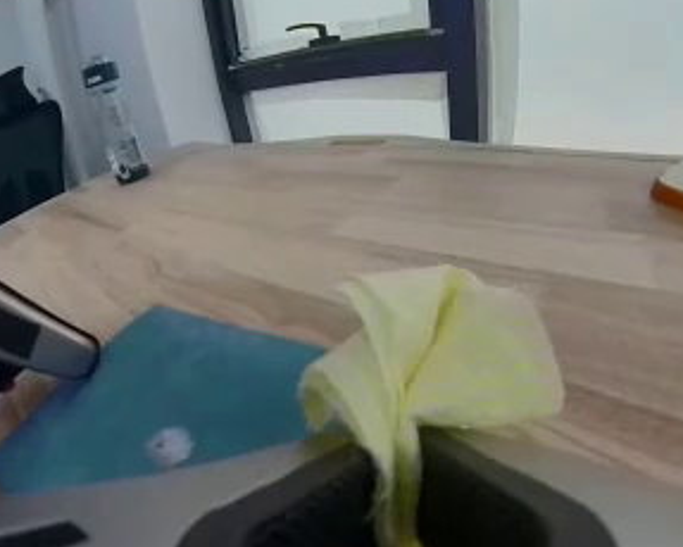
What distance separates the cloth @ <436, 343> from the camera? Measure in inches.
4.2 inches
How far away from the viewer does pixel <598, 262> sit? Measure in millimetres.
205 millimetres
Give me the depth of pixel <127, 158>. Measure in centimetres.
68.4 centimetres
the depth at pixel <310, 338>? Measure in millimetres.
206 millimetres
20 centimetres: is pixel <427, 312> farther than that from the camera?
no
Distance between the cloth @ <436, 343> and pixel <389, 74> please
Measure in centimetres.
96.9 centimetres
